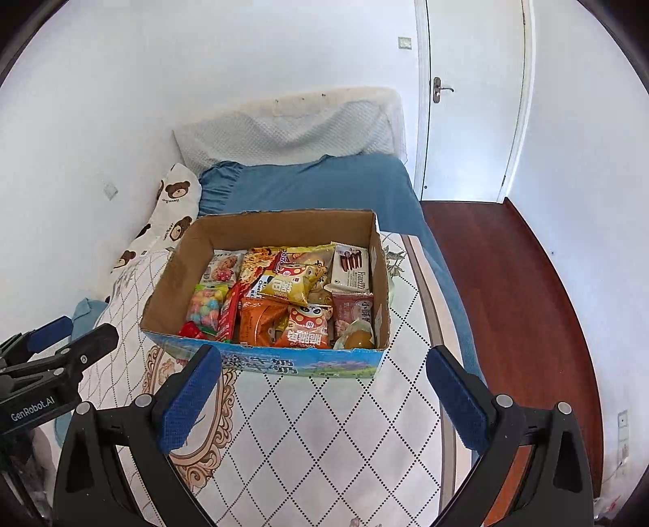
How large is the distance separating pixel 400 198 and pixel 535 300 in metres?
1.137

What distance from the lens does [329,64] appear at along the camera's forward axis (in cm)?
111.5

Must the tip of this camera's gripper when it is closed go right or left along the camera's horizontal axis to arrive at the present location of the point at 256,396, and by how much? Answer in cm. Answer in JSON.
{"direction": "left", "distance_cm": 9.6}

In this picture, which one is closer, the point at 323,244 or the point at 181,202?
the point at 323,244

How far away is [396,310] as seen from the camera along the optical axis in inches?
15.33

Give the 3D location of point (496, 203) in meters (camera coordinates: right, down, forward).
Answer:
(1.581, -0.655, 1.805)

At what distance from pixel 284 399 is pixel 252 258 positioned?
256 millimetres

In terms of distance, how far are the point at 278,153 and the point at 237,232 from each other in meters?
1.297

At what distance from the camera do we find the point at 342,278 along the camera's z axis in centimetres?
40.5

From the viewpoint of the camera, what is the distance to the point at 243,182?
1.447 metres

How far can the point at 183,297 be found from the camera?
395 mm

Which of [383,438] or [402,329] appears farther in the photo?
[402,329]

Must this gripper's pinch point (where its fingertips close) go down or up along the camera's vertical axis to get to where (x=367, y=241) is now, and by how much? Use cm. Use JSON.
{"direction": "up", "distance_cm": 10.1}

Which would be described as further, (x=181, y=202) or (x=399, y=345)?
(x=181, y=202)

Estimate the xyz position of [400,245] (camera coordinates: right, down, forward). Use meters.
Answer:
(0.162, -0.063, 0.501)

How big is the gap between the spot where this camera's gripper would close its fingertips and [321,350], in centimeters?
13.1

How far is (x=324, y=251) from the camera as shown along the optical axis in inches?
17.29

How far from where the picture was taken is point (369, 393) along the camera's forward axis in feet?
1.022

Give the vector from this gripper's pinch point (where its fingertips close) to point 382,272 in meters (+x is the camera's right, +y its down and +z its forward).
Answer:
(0.082, -0.041, 0.210)

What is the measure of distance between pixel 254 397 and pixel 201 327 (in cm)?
14.5

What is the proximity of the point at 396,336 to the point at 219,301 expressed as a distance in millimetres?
298

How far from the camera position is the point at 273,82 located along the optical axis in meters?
1.205

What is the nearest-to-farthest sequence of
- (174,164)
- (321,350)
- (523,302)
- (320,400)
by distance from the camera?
(321,350) → (320,400) → (523,302) → (174,164)

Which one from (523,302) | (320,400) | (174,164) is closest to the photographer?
(320,400)

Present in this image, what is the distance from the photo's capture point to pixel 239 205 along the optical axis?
1.298m

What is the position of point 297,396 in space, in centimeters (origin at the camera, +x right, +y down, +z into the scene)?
(-3.6, 16.9, 32.1)

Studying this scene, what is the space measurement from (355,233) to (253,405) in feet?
1.091
